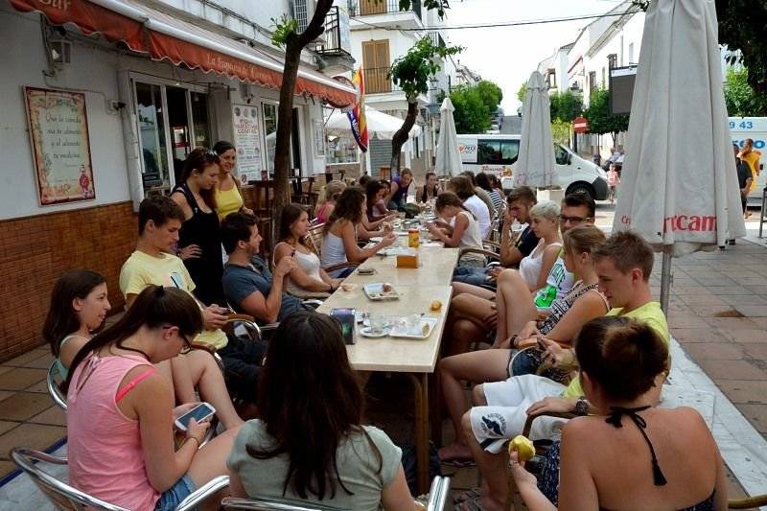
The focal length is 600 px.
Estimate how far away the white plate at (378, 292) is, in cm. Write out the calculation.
Edge pixels: (364, 292), (397, 291)
Actual size ≈ 20.7 cm
Size in the image = √((397 - 364)² + (292 - 291)²) = 33 px
Distance from the camera = focal length × actual size / size in the image = 600 × 20.7 / 33 = 376.4 cm
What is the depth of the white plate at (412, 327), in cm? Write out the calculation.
Edge pixels: (392, 326), (434, 328)
Actual size ≈ 20.7 cm
Size in the image = √((434 - 392)² + (328 - 326)²) = 42 px
Distance from the camera = focal length × actual size / size in the image = 600 × 20.7 / 42 = 295.7 cm
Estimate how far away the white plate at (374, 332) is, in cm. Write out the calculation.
Edge pixels: (359, 332), (389, 332)
Actual size ≈ 14.6 cm
Size in the image = 389 - 359 = 30 px
Distance from the camera = focal length × actual size / size in the image = 600 × 14.6 / 30 = 292.0 cm
